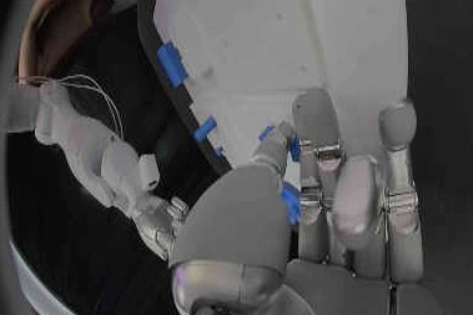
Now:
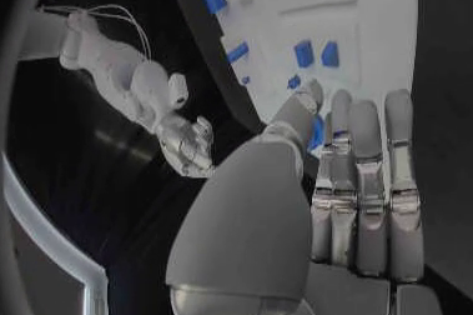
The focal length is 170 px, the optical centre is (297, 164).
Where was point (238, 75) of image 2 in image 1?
[213, 146]
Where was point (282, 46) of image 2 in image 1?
[249, 122]
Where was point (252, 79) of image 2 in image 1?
[225, 149]
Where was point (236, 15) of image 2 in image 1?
[199, 88]
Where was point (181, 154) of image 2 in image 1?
[158, 242]
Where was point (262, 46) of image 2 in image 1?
[230, 121]
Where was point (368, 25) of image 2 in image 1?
[343, 105]
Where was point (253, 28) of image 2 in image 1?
[218, 101]
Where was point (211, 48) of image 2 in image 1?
[184, 111]
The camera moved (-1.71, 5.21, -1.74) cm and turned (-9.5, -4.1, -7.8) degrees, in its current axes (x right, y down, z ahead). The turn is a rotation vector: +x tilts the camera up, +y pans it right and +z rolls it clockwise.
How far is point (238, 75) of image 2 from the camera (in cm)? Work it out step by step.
Same point in image 1: (213, 146)
Lens distortion: too large to triangulate
Estimated depth: about 37.8 cm
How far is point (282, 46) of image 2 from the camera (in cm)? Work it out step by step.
Same point in image 1: (249, 122)
Lens distortion: too large to triangulate
Estimated depth: about 22.2 cm
